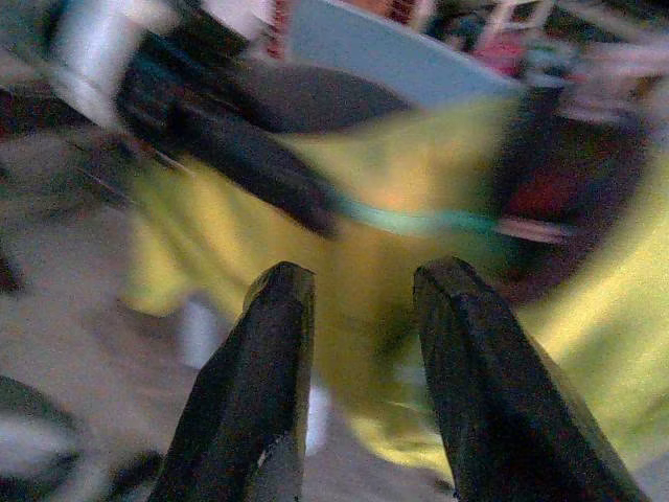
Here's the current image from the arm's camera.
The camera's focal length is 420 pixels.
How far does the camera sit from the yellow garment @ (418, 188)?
The depth is 0.153 m.

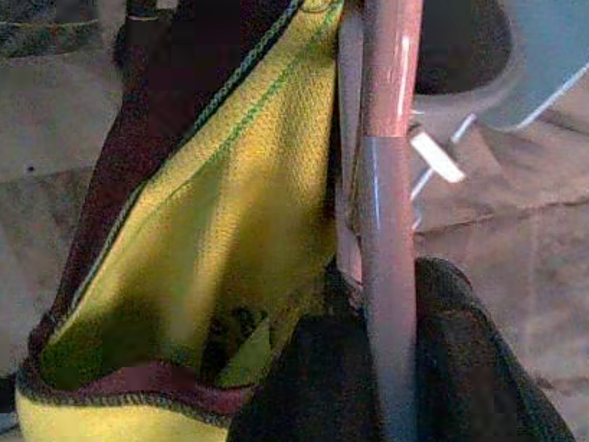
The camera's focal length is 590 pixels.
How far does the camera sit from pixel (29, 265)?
The depth is 0.882 m.

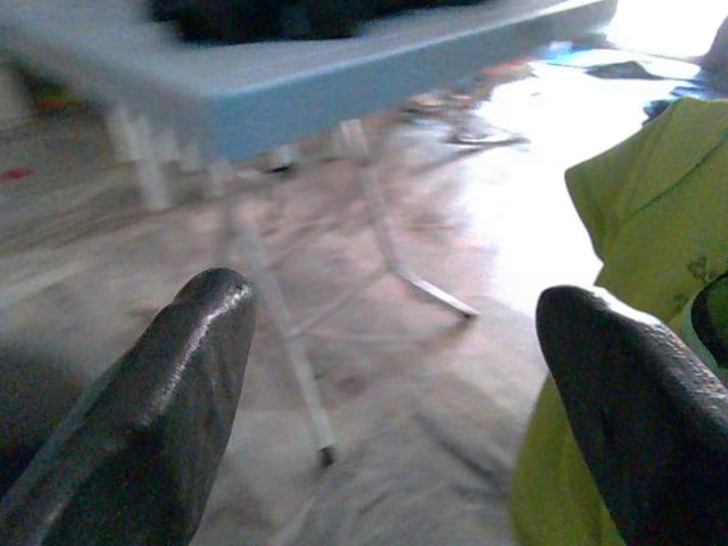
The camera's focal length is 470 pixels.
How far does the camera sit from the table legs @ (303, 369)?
The depth is 0.994 m.

